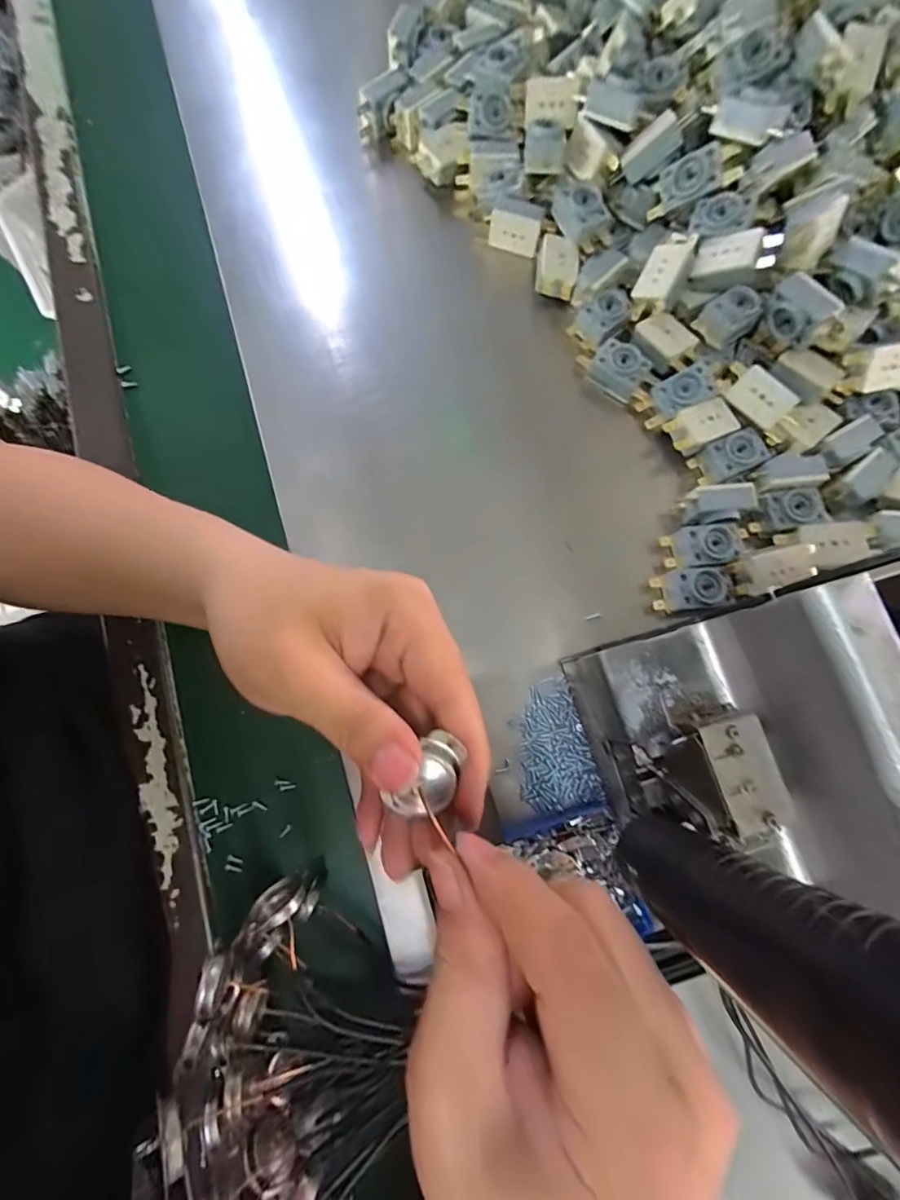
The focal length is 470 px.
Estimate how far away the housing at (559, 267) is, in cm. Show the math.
Endpoints: (556, 234), (556, 300)
Physical size ≈ 4.8 cm
Apparent size = 300 - 234 = 66 px
Depth = focal length · physical size / apparent size = 470 · 4.8 / 66 = 34.2 cm
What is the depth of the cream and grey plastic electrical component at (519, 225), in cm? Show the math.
Endpoints: (524, 201), (511, 254)
Physical size ≈ 4.2 cm
Apparent size = √((524 - 511)² + (254 - 201)²) = 55 px
Depth = focal length · physical size / apparent size = 470 · 4.2 / 55 = 35.9 cm
